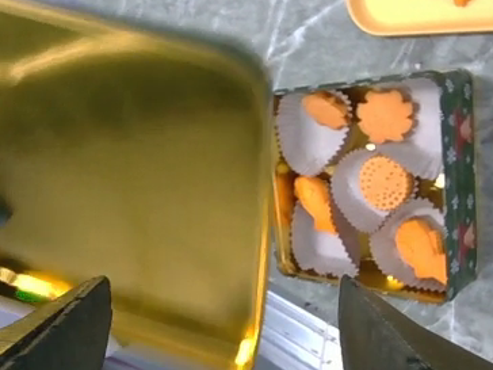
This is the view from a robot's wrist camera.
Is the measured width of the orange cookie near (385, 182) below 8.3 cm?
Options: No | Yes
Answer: Yes
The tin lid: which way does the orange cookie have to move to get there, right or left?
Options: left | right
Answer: left
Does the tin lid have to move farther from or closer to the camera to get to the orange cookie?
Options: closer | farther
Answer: farther
